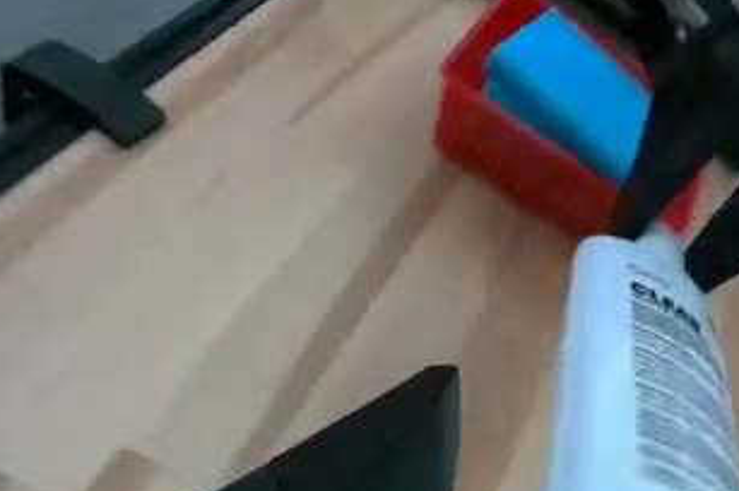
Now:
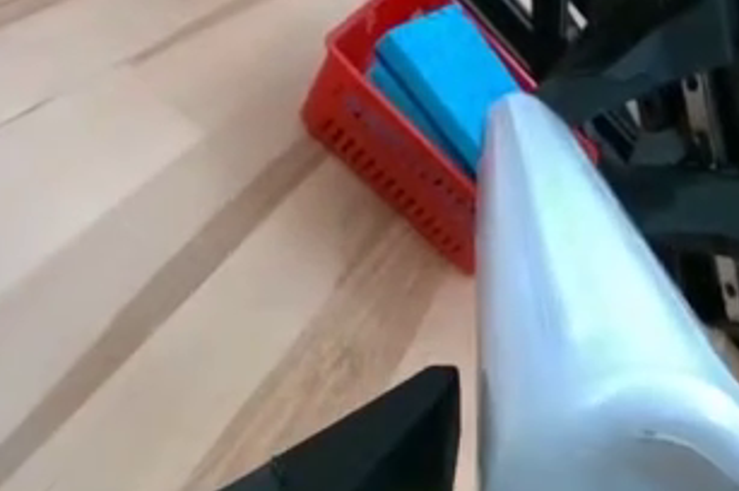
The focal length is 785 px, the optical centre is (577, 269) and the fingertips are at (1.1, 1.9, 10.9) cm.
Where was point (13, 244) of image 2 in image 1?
[220, 291]
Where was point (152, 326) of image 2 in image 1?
[338, 344]
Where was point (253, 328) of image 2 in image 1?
[423, 336]
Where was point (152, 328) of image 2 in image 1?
[338, 346]
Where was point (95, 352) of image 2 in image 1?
[296, 373]
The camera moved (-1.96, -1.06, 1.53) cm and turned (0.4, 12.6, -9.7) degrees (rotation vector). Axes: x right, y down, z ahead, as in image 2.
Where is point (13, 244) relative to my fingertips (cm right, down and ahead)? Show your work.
Match in image 1: (220, 291)
Lens distortion: small, but there's too little parallax to triangulate reliably
Depth: about 27.4 cm
Right of the camera: about -19.9 cm
Down from the camera: about -0.9 cm
Offset = (right, down, depth) - fingertips = (-19.9, -0.9, 27.4) - (1.1, 1.9, 10.9) = (-21.0, -2.8, 16.5) cm
Between the fingers? no
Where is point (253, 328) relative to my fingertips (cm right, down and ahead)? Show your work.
Match in image 1: (423, 336)
Lens distortion: small
With the camera's turn undone = (423, 336) rotated by (-0.4, -12.6, 9.7) degrees = (223, 302)
Shift in x = 223 - 253 = -30 px
Pixels from centre = 223 - 577 = -354 px
Depth = (focal length * move right - pixels from centre * move ahead) / shift = (785 * (-1.96) - (-354) * 1.53) / (-30) = (-1538.6 - (-541.62)) / (-30) = -996.98 / (-30) = 33.2 cm
Right of the camera = (x - centre x) * depth / focal length = (253 - 577) * 33.2 / 785 = -13.7 cm
Down from the camera = (y - centre y) * depth / focal length = (328 - 269) * 33.2 / 785 = 2.5 cm
Offset = (right, down, depth) - fingertips = (-13.7, 2.5, 33.2) - (1.1, 1.9, 10.9) = (-14.8, 0.6, 22.3) cm
Between the fingers? no
